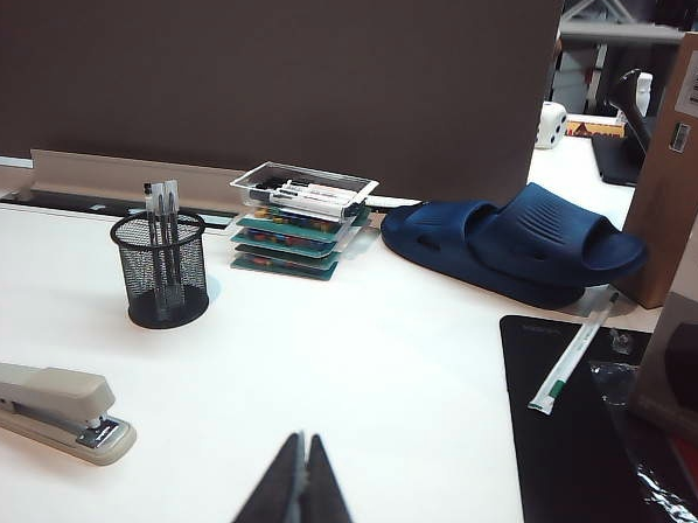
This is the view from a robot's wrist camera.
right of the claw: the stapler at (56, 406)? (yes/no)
No.
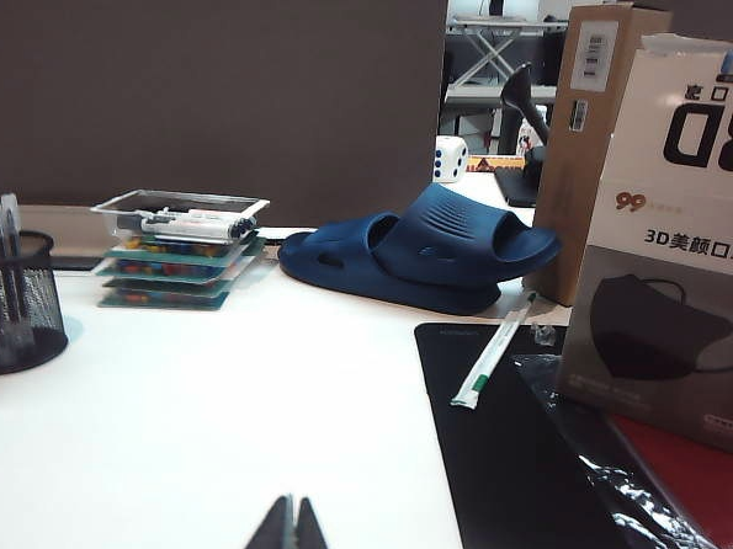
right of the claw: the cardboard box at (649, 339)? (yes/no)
Yes.
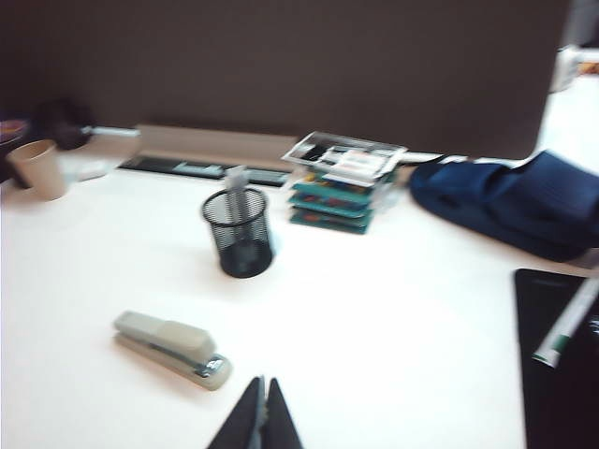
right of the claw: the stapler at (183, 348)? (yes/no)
No.
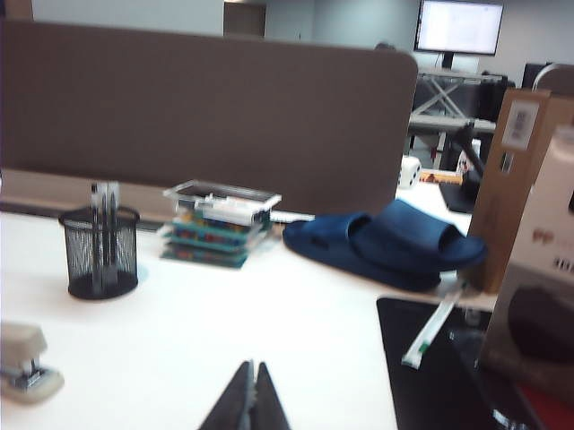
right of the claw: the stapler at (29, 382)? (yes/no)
No.
